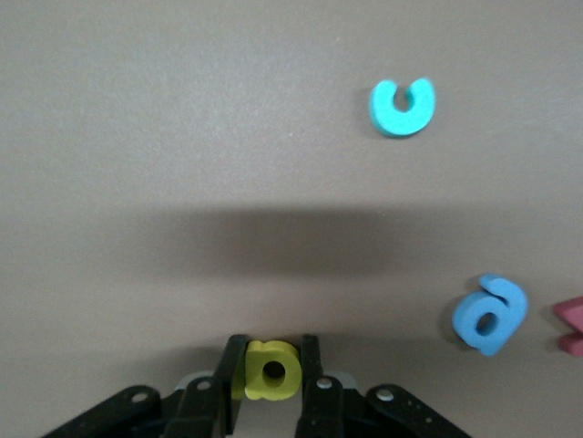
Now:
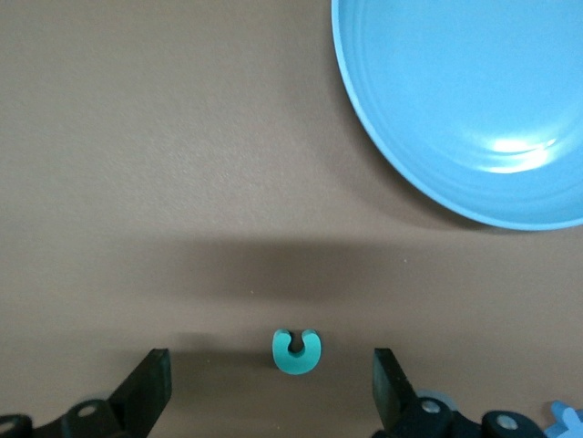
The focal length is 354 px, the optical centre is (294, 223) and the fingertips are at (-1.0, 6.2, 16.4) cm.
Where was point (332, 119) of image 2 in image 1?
out of view
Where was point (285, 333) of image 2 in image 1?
[388, 79]
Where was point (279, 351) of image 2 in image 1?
[382, 104]
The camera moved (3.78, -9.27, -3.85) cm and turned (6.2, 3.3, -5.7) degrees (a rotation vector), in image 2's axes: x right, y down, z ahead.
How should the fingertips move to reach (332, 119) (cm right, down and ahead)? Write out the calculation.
Same point in image 1: out of view, so can't triangulate
Depth by eye ≈ 18.6 cm
Right of the camera = (x − centre x) × depth ÷ focal length = (332 − 294) × 18.6 ÷ 354 = 2.0 cm
Down from the camera = (y − centre y) × depth ÷ focal length = (119 − 223) × 18.6 ÷ 354 = -5.5 cm
Offset = (right, down, depth) − fingertips = (2.0, -5.5, 18.6) − (-1.0, 6.2, 16.4) = (3.0, -11.7, 2.2) cm
Between the fingers? no
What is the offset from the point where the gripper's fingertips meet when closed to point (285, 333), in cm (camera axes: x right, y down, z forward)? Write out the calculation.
Same point in image 1: (388, 79)
Lens distortion: small
Without the rotation = (388, 79) rotated by (-6.2, -3.3, 5.7) degrees = (375, 132)
Disparity in y = 132 − 333 = -201 px
Pixels from centre = 132 − 223 = -91 px
Depth = (focal length × move down − pixels from centre × move ahead) ÷ disparity = (354 × (-9.27) − (-91) × (-3.85)) ÷ (-201) = (-3281.58 − 350.35) ÷ (-201) = -3631.93 ÷ (-201) = 18.1 cm
Right of the camera = (x − centre x) × depth ÷ focal length = (285 − 294) × 18.1 ÷ 354 = -0.5 cm
Down from the camera = (y − centre y) × depth ÷ focal length = (333 − 223) × 18.1 ÷ 354 = 5.6 cm
Offset = (right, down, depth) − fingertips = (-0.5, 5.6, 18.1) − (-1.0, 6.2, 16.4) = (0.5, -0.6, 1.7) cm
Between the fingers? no
